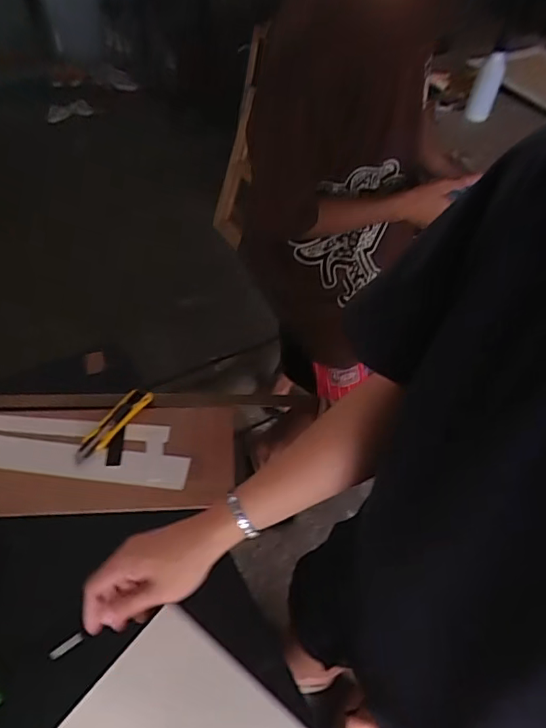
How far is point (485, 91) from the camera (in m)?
1.478
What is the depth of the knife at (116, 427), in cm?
83.2
